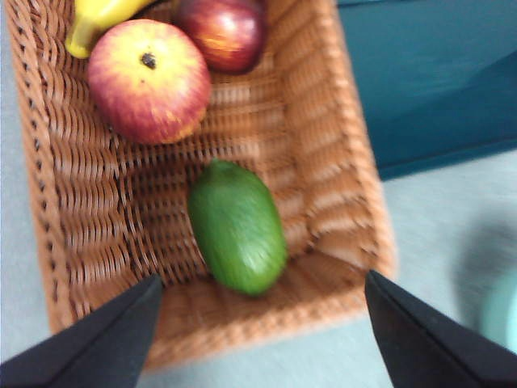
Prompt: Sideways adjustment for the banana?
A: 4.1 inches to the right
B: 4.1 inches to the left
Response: B: 4.1 inches to the left

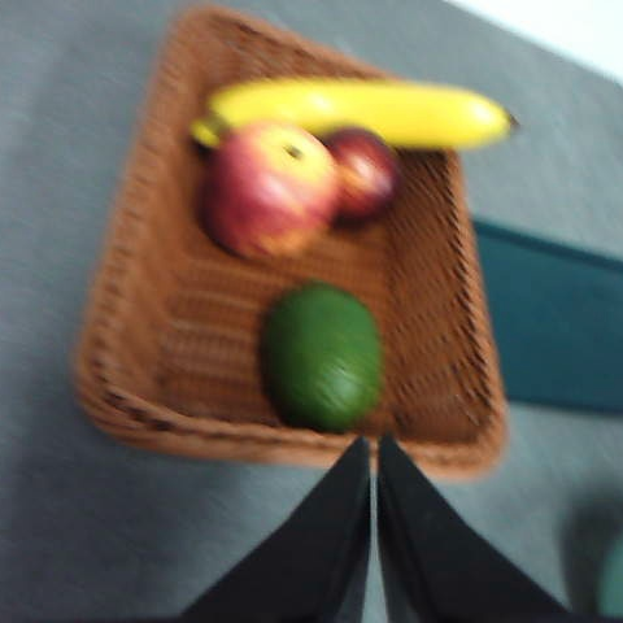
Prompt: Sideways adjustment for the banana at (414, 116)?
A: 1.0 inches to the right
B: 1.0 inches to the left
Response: A: 1.0 inches to the right

